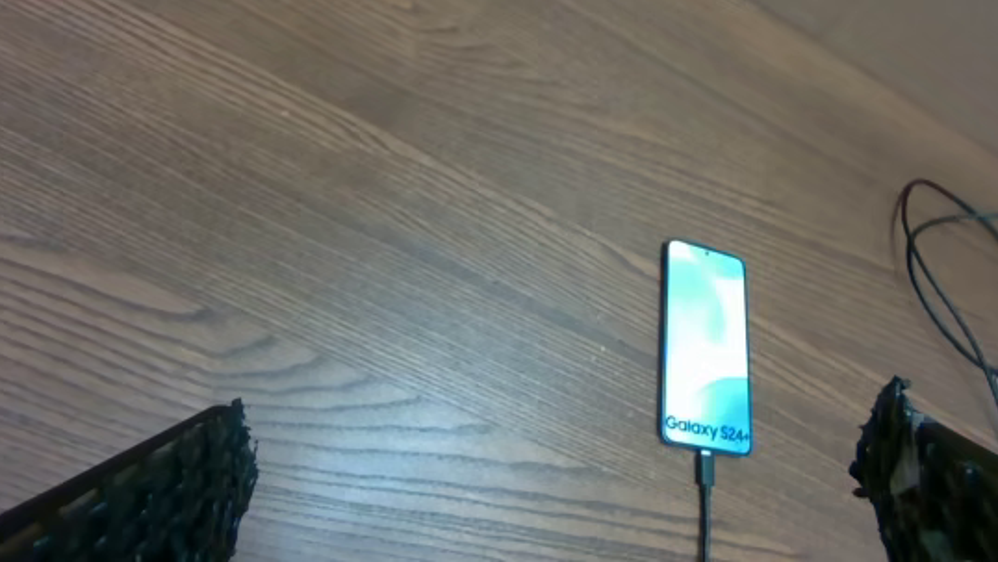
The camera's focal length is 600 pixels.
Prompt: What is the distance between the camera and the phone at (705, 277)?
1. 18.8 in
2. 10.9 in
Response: 1

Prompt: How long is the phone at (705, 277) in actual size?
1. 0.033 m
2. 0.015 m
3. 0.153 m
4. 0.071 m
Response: 3

